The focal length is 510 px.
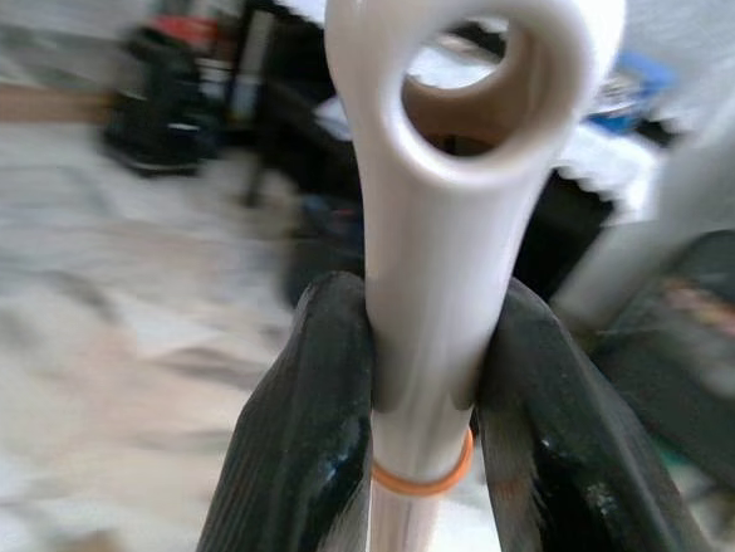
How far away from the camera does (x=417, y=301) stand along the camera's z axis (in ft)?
0.234

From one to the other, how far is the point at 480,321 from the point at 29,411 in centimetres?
106.7

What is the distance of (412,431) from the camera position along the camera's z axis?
0.092 meters

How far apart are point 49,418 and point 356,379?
3.447ft

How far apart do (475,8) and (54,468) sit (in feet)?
3.389

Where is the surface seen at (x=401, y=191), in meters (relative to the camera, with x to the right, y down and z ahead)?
(0.004, -0.010, 0.062)

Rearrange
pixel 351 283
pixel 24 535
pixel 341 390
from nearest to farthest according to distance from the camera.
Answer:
pixel 341 390
pixel 351 283
pixel 24 535

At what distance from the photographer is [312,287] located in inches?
3.37

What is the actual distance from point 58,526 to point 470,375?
97.2 cm

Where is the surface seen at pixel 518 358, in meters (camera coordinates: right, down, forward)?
(0.021, 0.011, 0.070)

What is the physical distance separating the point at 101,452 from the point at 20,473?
0.375 feet

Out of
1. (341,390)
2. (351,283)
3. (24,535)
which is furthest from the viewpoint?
(24,535)

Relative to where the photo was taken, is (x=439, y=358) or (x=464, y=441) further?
(x=464, y=441)

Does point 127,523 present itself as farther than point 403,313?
Yes

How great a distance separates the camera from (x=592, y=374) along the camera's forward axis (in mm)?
66

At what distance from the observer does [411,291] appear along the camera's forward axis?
0.071m

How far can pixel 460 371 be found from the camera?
0.266 feet

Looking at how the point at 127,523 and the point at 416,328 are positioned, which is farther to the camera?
the point at 127,523

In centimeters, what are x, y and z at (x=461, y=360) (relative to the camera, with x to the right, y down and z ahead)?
(1.5, 1.3, 7.9)

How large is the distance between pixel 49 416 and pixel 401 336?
1047 mm

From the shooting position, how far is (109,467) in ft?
2.960

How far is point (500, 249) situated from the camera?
67 millimetres

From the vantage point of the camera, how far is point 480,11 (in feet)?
0.213
